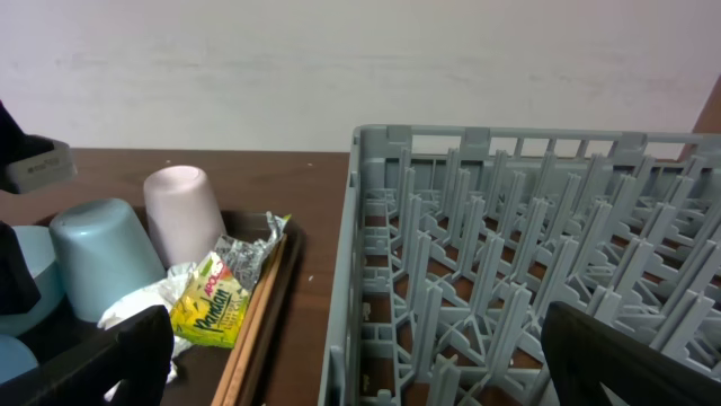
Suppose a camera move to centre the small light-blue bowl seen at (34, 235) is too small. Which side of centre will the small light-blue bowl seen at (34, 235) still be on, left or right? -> left
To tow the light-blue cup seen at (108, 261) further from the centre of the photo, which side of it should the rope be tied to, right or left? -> left
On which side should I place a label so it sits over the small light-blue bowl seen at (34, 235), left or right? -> left
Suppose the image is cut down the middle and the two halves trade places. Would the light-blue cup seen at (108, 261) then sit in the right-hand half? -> yes
